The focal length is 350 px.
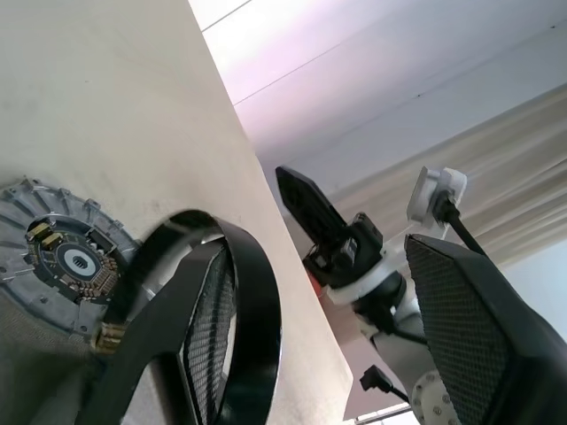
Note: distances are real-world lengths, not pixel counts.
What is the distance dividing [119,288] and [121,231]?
0.04 meters

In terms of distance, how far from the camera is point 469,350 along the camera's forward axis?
0.227 ft

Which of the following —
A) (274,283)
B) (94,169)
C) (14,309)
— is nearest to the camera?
(274,283)

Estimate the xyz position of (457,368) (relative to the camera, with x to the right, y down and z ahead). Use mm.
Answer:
(37, 33, 74)

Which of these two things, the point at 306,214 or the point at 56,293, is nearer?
the point at 56,293

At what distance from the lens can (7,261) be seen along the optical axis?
0.466 feet

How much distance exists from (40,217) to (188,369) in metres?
0.15

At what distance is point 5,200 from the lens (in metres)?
0.16

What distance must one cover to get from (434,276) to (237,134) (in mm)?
555

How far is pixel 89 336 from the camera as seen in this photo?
6.27 inches

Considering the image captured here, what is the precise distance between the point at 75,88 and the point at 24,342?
0.629 ft

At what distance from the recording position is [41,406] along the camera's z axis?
13.3 centimetres

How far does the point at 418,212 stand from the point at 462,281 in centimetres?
17.2

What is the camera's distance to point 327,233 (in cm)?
24.7

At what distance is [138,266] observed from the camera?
0.594ft

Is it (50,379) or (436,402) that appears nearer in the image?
(50,379)

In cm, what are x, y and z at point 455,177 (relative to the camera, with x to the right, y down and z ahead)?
(10.9, -2.5, 22.0)

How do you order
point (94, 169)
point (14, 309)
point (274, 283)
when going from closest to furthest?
point (274, 283), point (14, 309), point (94, 169)

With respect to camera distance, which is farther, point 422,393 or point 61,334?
point 422,393

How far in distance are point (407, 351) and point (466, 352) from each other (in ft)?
0.68

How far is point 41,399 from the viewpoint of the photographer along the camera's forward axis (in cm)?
13.4

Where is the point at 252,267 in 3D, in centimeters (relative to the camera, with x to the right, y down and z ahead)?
(-0.9, 1.4, 9.7)

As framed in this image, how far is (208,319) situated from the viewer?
73 millimetres
